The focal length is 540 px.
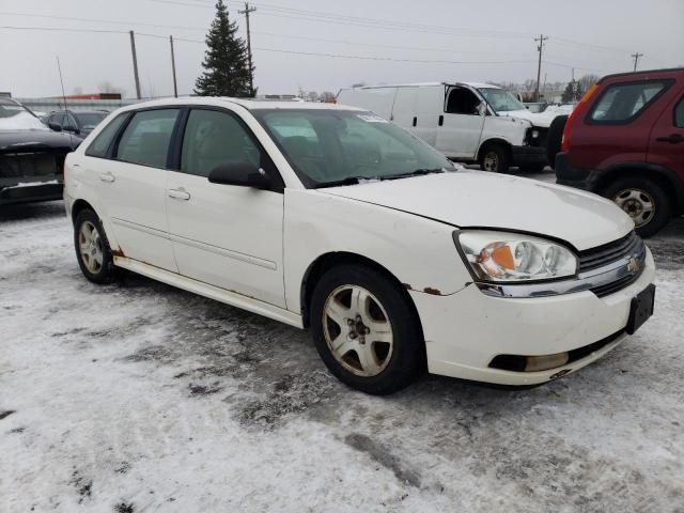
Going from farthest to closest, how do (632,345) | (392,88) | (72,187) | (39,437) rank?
(392,88)
(72,187)
(632,345)
(39,437)

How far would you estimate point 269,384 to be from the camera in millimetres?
2918

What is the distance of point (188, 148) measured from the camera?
3639 mm

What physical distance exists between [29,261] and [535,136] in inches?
351

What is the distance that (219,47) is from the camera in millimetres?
48000

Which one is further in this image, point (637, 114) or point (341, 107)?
point (637, 114)

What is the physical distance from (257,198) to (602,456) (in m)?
2.12

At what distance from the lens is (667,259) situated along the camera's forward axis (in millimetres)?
5082

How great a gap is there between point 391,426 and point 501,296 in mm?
800

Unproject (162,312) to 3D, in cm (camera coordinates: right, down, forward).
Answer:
(-132, 41, 399)

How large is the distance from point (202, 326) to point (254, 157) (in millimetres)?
1263

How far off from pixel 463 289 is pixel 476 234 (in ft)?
0.81

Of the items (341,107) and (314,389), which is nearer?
(314,389)

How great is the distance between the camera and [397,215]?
8.16ft

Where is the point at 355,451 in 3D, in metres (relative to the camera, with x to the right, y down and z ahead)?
(0.06, 0.84, 2.32)

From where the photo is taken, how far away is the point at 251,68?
43438mm

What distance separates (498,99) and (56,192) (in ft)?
27.9

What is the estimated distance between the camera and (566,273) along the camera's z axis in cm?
234

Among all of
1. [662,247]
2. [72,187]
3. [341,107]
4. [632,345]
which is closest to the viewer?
[632,345]

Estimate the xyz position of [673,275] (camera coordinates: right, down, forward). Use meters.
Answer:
(2.80, 0.16, 4.57)

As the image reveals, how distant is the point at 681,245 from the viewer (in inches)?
220

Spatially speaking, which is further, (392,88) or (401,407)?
(392,88)

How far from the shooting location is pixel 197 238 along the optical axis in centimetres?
347
